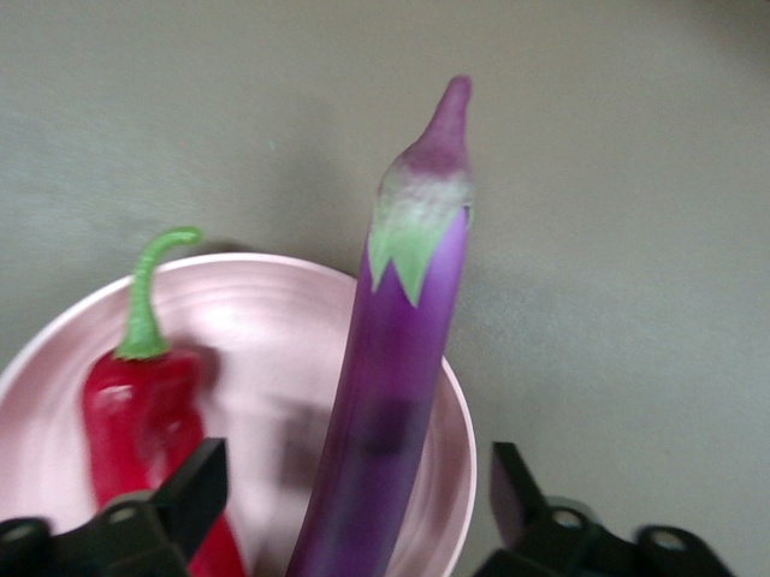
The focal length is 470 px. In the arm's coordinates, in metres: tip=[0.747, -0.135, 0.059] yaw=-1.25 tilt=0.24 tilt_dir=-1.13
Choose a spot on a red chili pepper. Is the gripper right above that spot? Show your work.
Red chili pepper: at (140, 414)
Spot straight below the gripper: (359, 469)
Offset right in the picture ≈ -0.075 m
Offset up in the picture ≈ 0.022 m
Picture right, in the arm's axes = (cos(yaw), sin(yaw)) = (cos(-1.25), sin(-1.25)) = (0.315, -0.949)
Picture up, in the arm's axes = (-sin(yaw), cos(yaw)) = (0.949, 0.315)
Move = offset right * picture right + offset up * picture up = -0.075 * (0.315, -0.949) + 0.022 * (0.949, 0.315) = (-0.003, 0.078) m
New position = tip + move = (0.747, -0.135) + (-0.003, 0.078) = (0.744, -0.057) m
Distance to move = sqrt((-0.003)^2 + 0.078^2) = 0.078 m
Lined up (within 0.02 m)? 0.078 >= 0.02, so no
